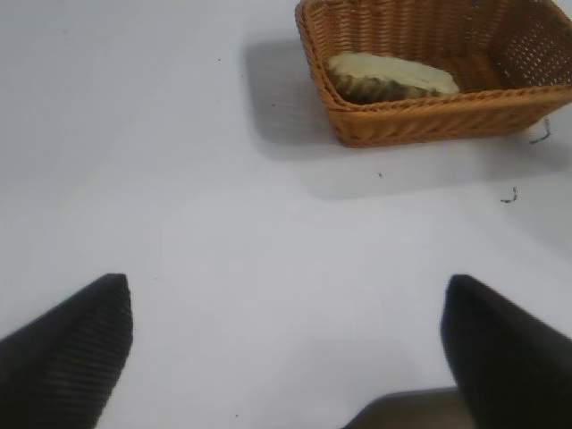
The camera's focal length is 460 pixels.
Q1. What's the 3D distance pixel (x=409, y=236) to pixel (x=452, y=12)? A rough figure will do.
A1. About 262 millimetres apart.

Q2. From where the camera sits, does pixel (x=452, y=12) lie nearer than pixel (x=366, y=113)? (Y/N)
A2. N

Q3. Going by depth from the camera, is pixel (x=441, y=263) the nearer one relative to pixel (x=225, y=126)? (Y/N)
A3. Y

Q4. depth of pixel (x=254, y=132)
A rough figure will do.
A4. It's 448 millimetres away.

